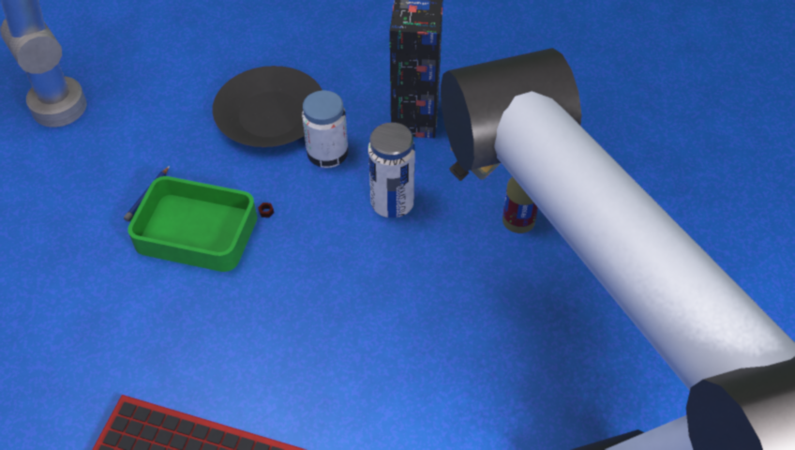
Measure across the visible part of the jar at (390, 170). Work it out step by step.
Real size ≈ 5.8 cm
Endpoints: (369, 170), (413, 170)
Size in the image = 413 - 369 = 44 px
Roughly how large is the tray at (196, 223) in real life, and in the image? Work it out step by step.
Real size ≈ 15.9 cm
Endpoints: (136, 211), (250, 235)
Size in the image = √((250 - 136)² + (235 - 211)²) = 116 px
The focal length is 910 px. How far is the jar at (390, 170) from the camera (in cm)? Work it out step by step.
Depth = focal length · real size / size in the image = 910 · 5.8 / 44 = 120.0 cm
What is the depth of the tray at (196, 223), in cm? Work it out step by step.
Depth = focal length · real size / size in the image = 910 · 15.9 / 116 = 124.7 cm
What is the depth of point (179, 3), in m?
1.547
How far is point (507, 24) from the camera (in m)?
1.511
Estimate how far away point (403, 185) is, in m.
1.210
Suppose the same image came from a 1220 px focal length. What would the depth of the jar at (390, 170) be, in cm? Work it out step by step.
Depth = focal length · real size / size in the image = 1220 · 5.8 / 44 = 160.8 cm
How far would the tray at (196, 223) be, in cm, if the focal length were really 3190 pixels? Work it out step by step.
Depth = focal length · real size / size in the image = 3190 · 15.9 / 116 = 437.2 cm
